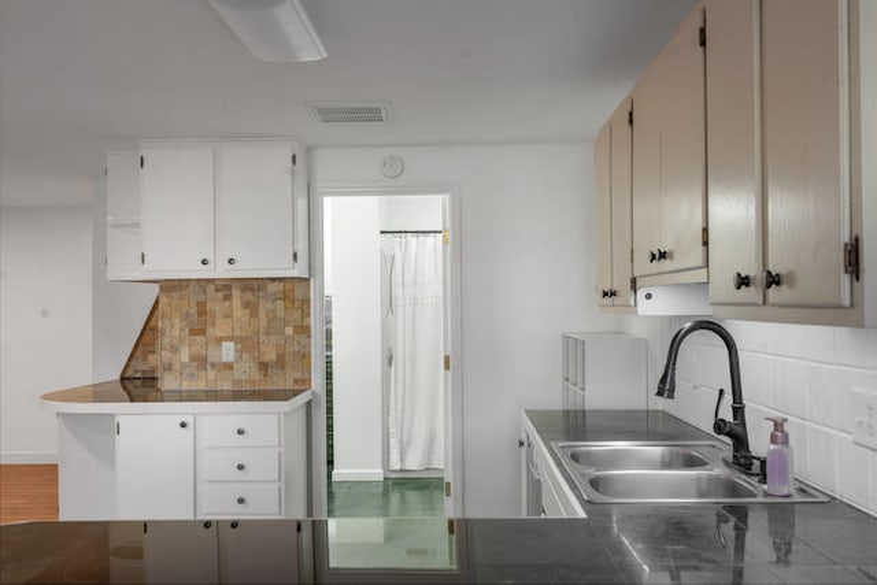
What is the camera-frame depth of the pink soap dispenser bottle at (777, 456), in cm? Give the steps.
Edge pixels: (779, 416), (779, 496)
Real size across the view ≈ 19.8 cm
Size in the image = 496 - 416 = 80 px
Focal length ≈ 640 px
Depth = focal length * real size / size in the image = 640 * 19.8 / 80 = 158.4 cm
